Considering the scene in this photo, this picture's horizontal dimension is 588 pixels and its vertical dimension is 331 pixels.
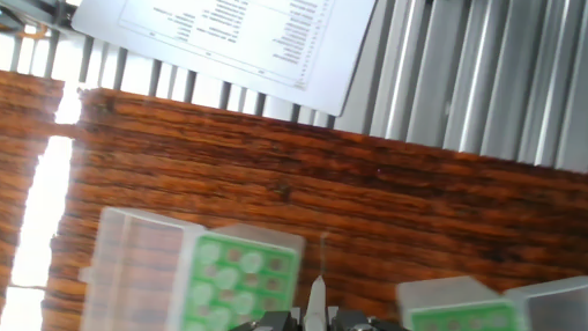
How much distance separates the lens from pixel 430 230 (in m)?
0.555

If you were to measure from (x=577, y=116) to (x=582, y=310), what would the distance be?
202 millimetres

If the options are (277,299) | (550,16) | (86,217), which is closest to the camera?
(277,299)

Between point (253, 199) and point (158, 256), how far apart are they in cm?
11.5

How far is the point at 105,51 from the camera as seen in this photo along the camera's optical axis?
23.47 inches

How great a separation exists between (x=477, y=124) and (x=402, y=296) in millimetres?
201

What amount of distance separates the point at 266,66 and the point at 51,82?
24.1cm

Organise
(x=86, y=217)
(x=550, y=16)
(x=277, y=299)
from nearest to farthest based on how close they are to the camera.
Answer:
1. (x=277, y=299)
2. (x=550, y=16)
3. (x=86, y=217)

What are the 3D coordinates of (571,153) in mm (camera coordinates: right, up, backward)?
(296, 13, -545)

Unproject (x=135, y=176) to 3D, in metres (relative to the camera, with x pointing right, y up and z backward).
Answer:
(-0.175, -0.012, -0.590)

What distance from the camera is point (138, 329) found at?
0.550 metres

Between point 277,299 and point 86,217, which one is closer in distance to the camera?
point 277,299

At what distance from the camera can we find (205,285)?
438 millimetres

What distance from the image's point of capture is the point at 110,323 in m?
0.523

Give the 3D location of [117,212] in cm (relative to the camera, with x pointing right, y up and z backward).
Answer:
(-16.3, -4.4, -49.5)

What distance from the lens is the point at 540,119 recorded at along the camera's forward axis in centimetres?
54.9

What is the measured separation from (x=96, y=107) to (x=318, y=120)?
0.810 ft

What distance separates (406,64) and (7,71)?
0.443 m

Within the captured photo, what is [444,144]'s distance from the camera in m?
0.558

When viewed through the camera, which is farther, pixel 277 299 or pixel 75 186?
pixel 75 186

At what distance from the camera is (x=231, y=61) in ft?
1.903

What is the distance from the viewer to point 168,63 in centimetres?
58.8

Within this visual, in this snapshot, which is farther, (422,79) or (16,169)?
(16,169)
